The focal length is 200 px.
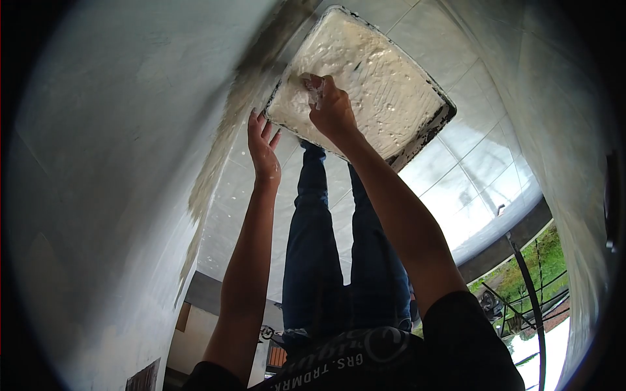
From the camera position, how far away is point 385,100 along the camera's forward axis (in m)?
0.382

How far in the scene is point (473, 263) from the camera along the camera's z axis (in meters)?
1.500

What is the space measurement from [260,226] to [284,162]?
0.773 meters

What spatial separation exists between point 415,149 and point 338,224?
994 millimetres

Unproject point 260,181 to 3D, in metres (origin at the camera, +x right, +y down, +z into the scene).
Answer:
(-0.089, -0.032, 0.331)

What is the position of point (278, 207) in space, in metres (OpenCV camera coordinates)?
(-0.231, 0.050, 1.361)

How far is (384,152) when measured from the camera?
0.467 m

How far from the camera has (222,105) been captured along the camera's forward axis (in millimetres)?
461

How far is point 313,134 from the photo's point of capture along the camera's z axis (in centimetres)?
42.8

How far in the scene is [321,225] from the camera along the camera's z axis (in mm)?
602

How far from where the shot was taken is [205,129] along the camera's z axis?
1.469ft

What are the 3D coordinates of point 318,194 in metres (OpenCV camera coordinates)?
(0.019, -0.020, 0.700)

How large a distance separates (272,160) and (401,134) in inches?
12.36

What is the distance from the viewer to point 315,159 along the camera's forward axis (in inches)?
32.95

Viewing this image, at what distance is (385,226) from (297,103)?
30.5cm

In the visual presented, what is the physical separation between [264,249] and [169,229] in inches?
16.57

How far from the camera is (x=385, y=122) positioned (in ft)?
1.367
